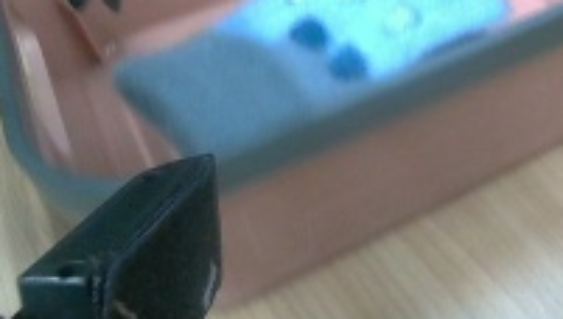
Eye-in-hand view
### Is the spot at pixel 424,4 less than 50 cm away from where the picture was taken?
Yep

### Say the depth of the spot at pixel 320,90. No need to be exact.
22 cm

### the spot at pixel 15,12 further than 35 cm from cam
Nope

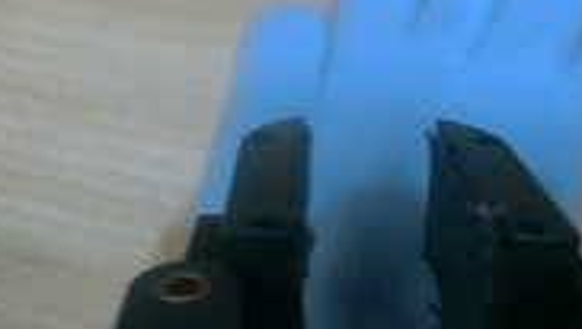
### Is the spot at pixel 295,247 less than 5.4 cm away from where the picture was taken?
Nope

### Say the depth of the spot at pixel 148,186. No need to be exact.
15 cm

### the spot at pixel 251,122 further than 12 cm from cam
Yep

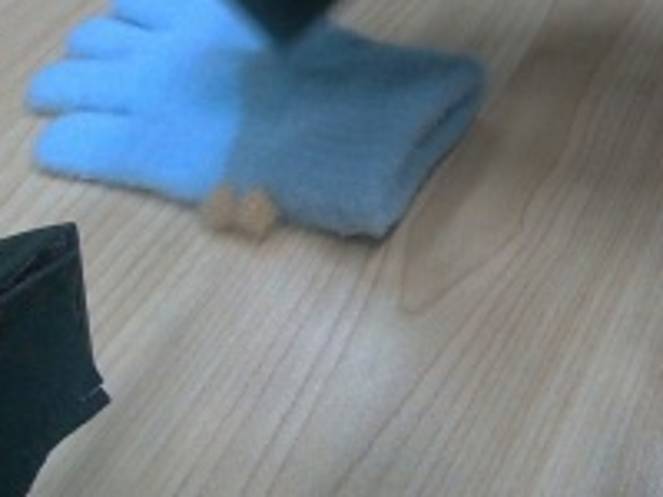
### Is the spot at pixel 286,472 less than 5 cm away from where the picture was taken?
Nope

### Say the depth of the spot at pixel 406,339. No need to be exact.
15 cm

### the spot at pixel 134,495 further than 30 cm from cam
Nope

